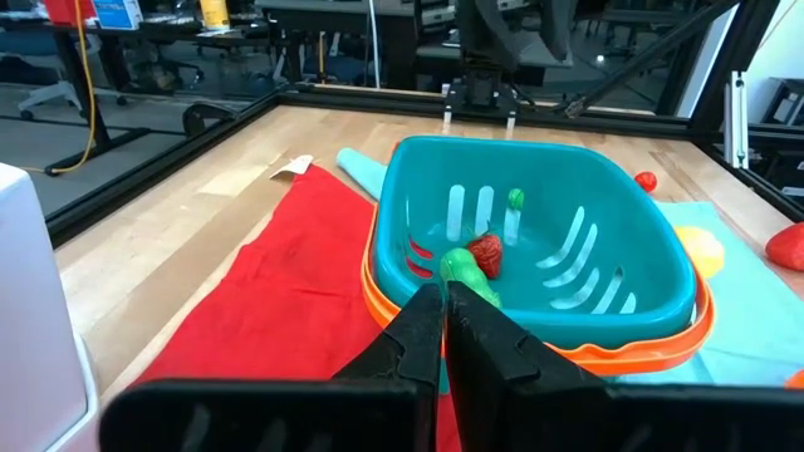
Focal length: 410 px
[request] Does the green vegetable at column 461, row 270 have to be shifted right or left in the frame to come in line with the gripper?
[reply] left
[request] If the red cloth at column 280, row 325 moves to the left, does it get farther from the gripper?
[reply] yep
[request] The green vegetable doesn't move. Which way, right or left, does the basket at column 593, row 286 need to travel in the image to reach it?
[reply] left
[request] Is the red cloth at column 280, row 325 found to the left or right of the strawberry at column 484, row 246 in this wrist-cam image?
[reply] left
